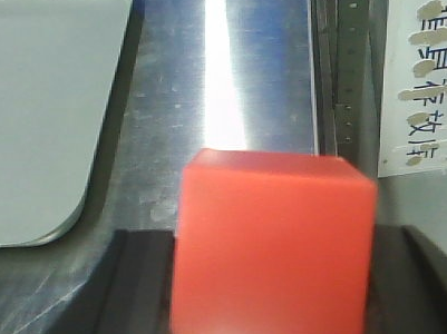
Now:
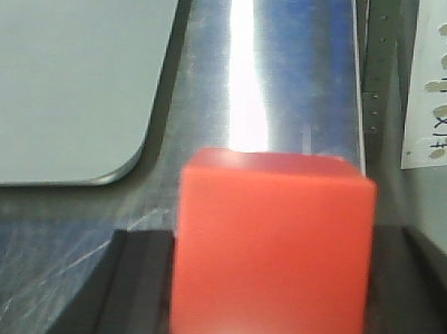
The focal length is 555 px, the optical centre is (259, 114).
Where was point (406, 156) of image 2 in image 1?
[382, 164]
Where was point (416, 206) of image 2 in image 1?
[394, 215]
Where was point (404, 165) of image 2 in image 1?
[380, 173]
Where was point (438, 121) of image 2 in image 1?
[413, 129]
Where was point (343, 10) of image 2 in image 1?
[299, 40]
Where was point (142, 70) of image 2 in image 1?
[86, 113]
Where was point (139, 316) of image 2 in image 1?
on the gripper
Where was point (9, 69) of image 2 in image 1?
out of view
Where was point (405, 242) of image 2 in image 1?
on the gripper
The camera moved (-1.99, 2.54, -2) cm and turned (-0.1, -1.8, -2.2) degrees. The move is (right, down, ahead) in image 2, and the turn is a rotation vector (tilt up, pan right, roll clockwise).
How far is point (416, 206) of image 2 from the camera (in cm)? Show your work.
Match in image 1: (394, 215)
Lens distortion: small
Corrected for the turn = (394, 215) rotated by (0.1, 1.8, 2.2) degrees = (409, 220)
Parallax in y = 220 - 206 = 14 px
Pixels from centre = 220 - 114 = 106 px
Depth = (focal length * move down - pixels from centre * move ahead) / parallax = (555 * 2.54 - 106 * (-2)) / 14 = (1409.7 - (-212)) / 14 = 1621.7 / 14 = 115.8 cm
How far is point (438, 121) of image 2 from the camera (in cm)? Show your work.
Match in image 1: (413, 129)
Lens distortion: small
Corrected for the turn = (413, 129) rotated by (0.1, 1.8, 2.2) degrees = (431, 134)
Parallax in y = 134 - 121 = 13 px
Pixels from centre = 134 - 114 = 20 px
Depth = (focal length * move down - pixels from centre * move ahead) / parallax = (555 * 2.54 - 20 * (-2)) / 13 = (1409.7 - (-40)) / 13 = 1449.7 / 13 = 111.5 cm
